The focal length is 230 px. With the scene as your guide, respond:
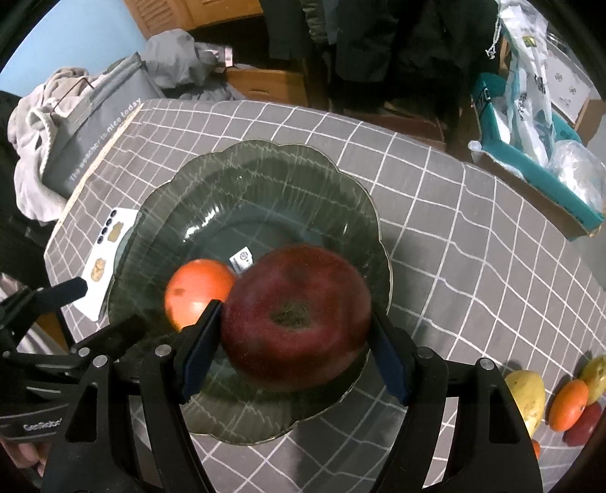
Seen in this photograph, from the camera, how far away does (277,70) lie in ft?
1.86

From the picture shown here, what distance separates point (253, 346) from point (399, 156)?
0.20 m

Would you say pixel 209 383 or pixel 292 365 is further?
pixel 209 383

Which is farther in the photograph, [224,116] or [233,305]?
[224,116]

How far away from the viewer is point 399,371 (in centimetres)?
6.5

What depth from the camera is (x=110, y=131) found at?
1.093 feet

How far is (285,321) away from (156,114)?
1.421ft

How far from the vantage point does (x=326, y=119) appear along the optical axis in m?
0.23

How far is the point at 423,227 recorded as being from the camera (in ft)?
0.56

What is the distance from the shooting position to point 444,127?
1.504 ft

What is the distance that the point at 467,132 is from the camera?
319mm

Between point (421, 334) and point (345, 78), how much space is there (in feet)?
1.44

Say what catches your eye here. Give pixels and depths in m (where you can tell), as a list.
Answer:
- big red apple (295, 315): 0.080 m
- teal box (530, 167)
- orange (197, 290): 0.149 m

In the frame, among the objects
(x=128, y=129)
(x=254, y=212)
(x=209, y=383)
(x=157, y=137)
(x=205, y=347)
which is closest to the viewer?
(x=205, y=347)

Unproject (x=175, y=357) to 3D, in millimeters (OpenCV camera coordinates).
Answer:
(-41, 39, 67)

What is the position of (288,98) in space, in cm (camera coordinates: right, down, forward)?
(-1.6, -46.8, 64.4)

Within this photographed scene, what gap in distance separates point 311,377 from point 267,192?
0.17 metres

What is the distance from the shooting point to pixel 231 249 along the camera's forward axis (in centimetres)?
21.4
